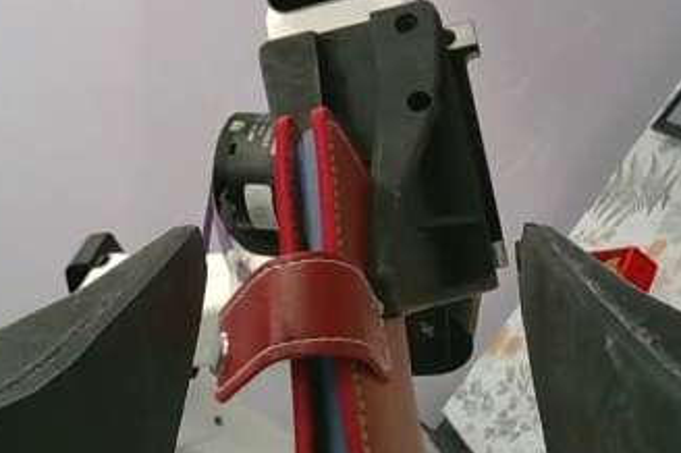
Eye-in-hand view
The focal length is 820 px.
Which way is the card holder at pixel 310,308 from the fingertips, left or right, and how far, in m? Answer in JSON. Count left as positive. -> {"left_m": 0.010}
